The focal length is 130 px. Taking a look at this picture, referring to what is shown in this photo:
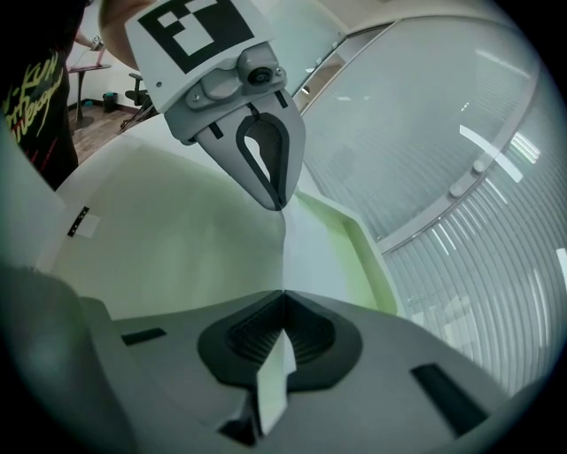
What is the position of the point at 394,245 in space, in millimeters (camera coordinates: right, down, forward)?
(308, 59, 308)

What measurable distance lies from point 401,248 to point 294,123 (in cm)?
40.0

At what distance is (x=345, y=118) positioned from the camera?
0.574 meters

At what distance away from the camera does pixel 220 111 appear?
80 millimetres

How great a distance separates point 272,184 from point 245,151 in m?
0.048

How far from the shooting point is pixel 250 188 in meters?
0.125

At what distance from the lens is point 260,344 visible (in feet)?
0.246

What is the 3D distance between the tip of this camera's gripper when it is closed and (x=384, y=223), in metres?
0.410

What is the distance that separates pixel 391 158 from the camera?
1.231 ft

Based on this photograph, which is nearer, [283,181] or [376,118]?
[283,181]

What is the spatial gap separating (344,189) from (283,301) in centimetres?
50.4

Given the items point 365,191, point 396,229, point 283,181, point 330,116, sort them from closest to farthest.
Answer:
point 283,181 → point 396,229 → point 365,191 → point 330,116

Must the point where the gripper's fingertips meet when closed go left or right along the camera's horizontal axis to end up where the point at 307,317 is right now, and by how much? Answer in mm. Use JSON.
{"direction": "right", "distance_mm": 22}

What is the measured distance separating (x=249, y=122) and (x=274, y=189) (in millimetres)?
68

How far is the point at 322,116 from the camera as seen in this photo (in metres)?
0.707

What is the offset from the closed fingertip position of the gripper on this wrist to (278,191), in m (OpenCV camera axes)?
(0.001, -0.088, 0.035)

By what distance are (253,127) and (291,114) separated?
0.147 ft

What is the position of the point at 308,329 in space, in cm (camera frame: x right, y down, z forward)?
(1.6, 6.7, 7.1)

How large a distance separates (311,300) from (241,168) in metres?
0.122

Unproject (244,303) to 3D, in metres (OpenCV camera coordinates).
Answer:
(-0.025, 0.052, 0.078)

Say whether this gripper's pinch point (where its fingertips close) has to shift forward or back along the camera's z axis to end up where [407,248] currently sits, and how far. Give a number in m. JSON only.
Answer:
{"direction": "forward", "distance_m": 0.174}

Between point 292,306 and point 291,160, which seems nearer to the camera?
point 292,306

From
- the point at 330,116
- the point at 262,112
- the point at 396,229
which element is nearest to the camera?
the point at 262,112

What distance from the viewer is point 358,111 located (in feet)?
1.703

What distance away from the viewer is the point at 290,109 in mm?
104

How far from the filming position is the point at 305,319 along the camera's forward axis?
7.7cm
